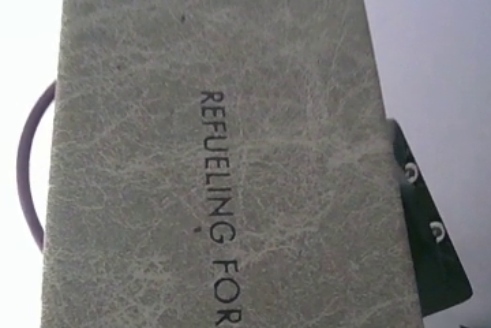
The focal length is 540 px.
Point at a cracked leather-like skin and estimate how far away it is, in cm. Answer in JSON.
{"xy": [216, 49], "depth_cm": 10.8}
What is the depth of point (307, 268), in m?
0.093
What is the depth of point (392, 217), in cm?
9.8
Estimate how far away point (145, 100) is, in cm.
10.5
